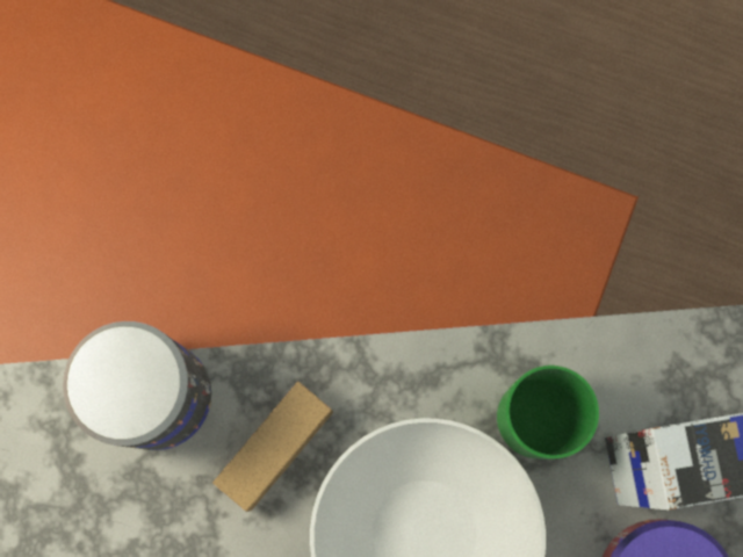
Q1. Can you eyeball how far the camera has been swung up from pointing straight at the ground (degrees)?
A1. 10

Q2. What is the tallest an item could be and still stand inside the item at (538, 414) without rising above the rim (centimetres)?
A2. 7

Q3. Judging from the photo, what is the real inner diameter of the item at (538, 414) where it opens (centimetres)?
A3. 5

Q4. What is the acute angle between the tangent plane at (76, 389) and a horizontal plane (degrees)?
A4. 0

